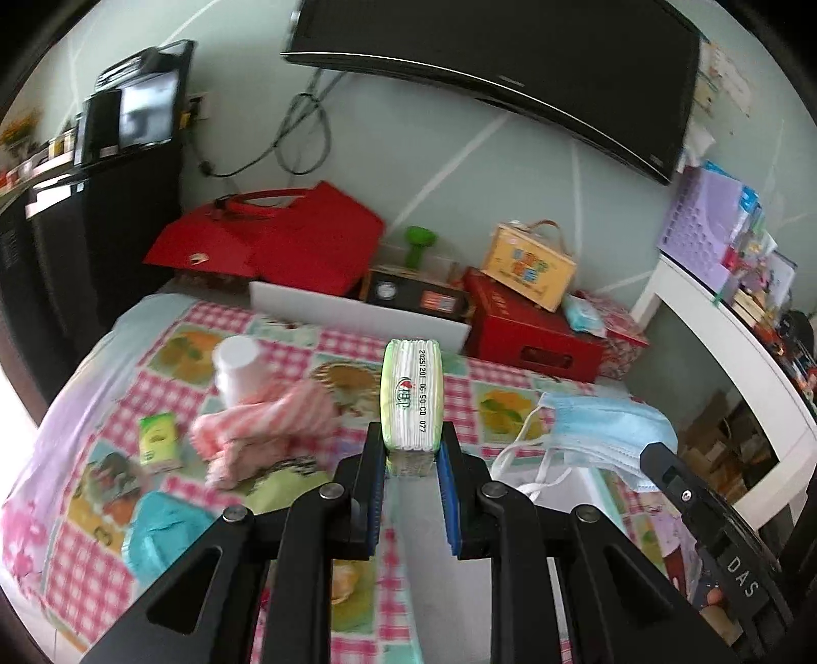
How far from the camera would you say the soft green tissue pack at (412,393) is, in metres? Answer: It's about 0.112 metres away.
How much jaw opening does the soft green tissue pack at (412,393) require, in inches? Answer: Around 0.9 inches across.
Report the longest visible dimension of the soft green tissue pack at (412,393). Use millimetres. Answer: Somewhere around 53 millimetres.
